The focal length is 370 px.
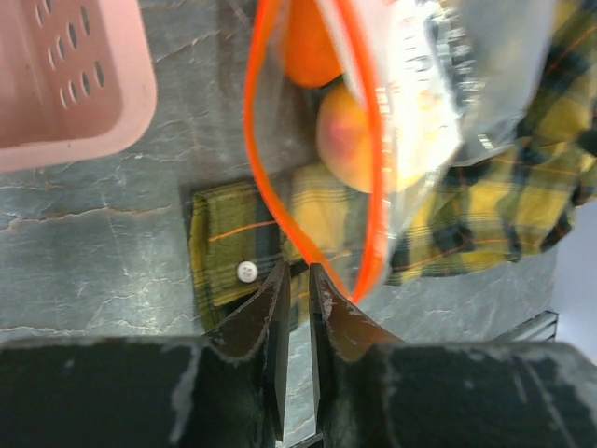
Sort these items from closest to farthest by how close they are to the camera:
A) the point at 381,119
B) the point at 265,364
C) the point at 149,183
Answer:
the point at 265,364
the point at 381,119
the point at 149,183

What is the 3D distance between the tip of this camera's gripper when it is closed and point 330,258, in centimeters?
12.0

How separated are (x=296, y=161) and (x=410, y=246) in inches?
5.45

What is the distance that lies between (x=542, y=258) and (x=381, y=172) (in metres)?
0.63

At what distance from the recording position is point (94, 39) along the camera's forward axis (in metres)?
0.10

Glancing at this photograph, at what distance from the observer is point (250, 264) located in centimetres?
21.8

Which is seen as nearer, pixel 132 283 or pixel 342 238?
pixel 132 283

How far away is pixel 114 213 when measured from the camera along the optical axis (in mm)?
178

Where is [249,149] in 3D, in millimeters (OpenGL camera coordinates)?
(-30, 41, -201)

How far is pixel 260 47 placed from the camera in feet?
0.59

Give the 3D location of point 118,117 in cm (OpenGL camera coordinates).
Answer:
(-5.2, 3.0, -10.1)

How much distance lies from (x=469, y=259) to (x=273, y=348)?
0.37m

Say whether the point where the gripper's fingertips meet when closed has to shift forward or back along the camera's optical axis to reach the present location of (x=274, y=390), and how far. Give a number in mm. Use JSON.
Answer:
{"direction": "back", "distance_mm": 77}

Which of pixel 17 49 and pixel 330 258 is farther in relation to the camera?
pixel 330 258

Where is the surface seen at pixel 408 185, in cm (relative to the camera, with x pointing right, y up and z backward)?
(4.9, 1.8, -17.3)

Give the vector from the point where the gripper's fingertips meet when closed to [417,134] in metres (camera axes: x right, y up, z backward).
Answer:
(0.055, 0.060, -0.019)

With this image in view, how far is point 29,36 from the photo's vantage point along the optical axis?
0.476 feet

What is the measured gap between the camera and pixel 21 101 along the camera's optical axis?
0.15 metres

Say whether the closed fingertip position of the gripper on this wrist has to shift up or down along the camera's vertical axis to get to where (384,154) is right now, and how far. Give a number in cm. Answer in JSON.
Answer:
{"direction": "up", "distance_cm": 4.7}

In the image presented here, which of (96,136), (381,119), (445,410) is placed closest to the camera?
(445,410)

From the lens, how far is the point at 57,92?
0.14m

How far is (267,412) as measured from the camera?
0.06 metres

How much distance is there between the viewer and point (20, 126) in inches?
5.77

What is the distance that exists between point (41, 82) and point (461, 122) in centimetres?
19.0

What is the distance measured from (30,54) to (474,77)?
20.3cm

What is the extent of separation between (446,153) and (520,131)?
37.9 cm
